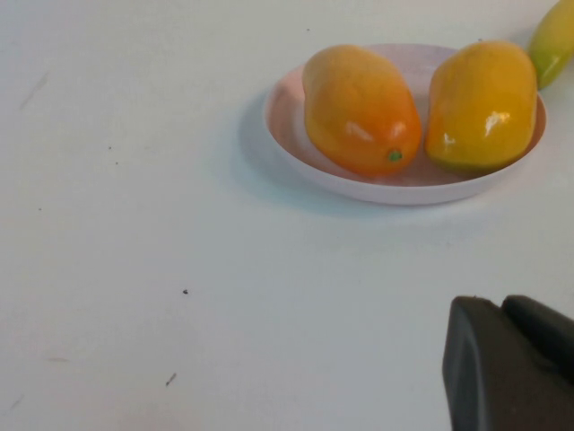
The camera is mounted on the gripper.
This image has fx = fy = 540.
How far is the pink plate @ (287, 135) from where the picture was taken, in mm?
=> 370 mm
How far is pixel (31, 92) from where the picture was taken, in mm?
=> 463 mm
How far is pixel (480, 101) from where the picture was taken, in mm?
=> 298 mm
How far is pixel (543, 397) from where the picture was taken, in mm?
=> 73 mm
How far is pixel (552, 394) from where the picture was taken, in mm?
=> 74 mm
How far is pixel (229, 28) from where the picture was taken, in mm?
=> 529 mm
